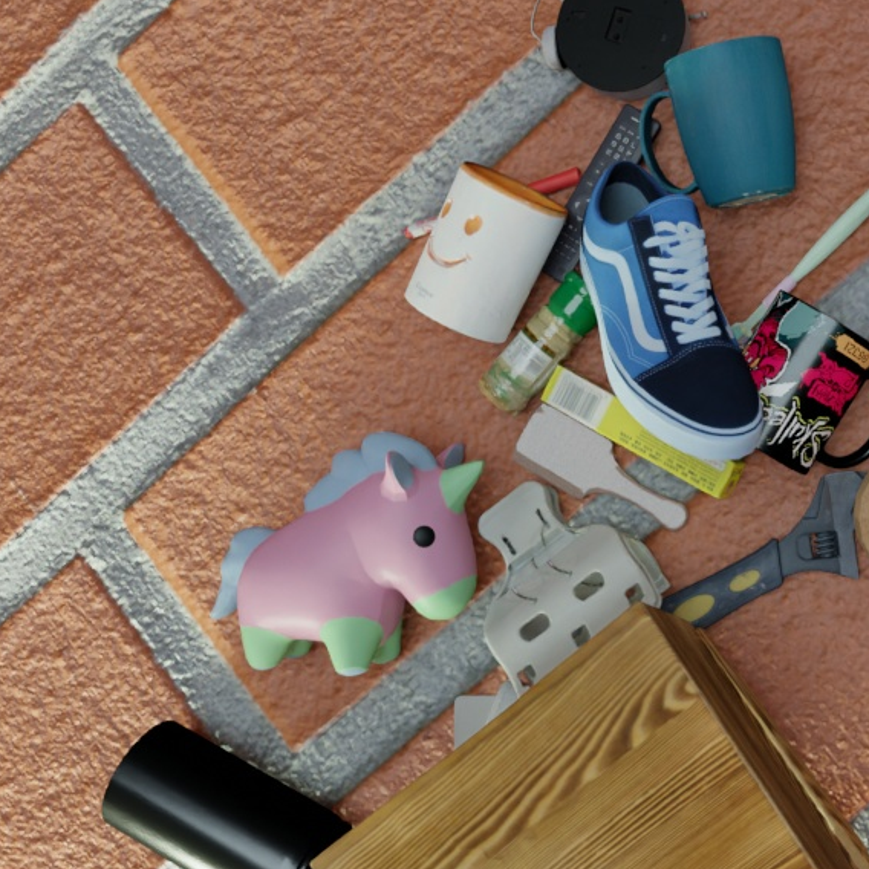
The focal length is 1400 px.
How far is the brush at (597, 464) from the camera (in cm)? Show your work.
Edges: (522, 429), (686, 520)
Actual span parallel to the image plane ≈ 13.5 cm
Apparent span = √((686 − 522)² + (520 − 429)²) = 188 px
Distance from the camera = focal length × actual span / apparent span = 1400 × 13.5 / 188 = 100.5 cm
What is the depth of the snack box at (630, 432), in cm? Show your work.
Edges: (546, 382), (734, 485)
Actual span parallel to the image plane ≈ 15.2 cm
Apparent span = √((734 − 546)² + (485 − 382)²) = 214 px
Distance from the camera = focal length × actual span / apparent span = 1400 × 15.2 / 214 = 99.4 cm
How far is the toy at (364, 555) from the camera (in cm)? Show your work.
Edges: (241, 644), (482, 471)
Actual span parallel to the image plane ≈ 21.4 cm
Apparent span = √((482 − 241)² + (644 − 471)²) = 297 px
Distance from the camera = focal length × actual span / apparent span = 1400 × 21.4 / 297 = 100.9 cm
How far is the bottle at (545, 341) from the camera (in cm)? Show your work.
Edges: (586, 290), (491, 403)
Actual span parallel to the image plane ≈ 10.7 cm
Apparent span = √((586 − 491)² + (403 − 290)²) = 148 px
Distance from the camera = focal length × actual span / apparent span = 1400 × 10.7 / 148 = 101.2 cm
